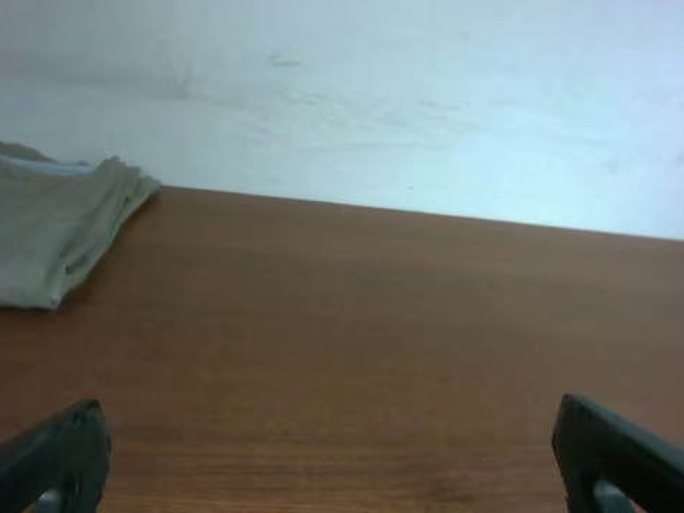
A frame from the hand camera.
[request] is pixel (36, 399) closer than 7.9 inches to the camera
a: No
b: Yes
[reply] a: No
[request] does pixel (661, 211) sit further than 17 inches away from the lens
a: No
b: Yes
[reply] b: Yes
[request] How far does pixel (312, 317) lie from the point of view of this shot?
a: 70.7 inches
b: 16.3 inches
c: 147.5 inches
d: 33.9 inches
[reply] b: 16.3 inches
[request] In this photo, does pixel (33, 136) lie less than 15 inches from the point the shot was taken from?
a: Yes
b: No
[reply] b: No
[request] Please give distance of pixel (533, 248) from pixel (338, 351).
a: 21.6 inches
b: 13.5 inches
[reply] b: 13.5 inches
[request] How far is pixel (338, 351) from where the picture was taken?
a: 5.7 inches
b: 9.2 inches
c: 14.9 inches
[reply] c: 14.9 inches
